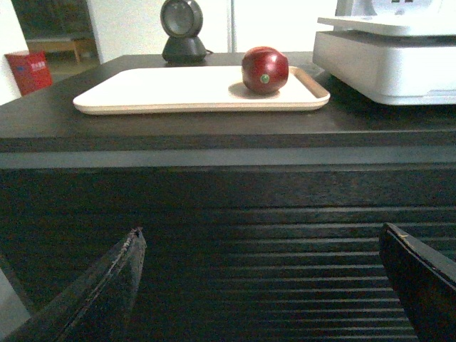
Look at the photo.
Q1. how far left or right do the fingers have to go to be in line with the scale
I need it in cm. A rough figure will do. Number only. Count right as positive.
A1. 14

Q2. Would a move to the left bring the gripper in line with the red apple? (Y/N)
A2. N

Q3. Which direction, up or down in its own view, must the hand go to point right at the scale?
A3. up

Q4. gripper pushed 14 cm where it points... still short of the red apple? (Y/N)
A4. Y

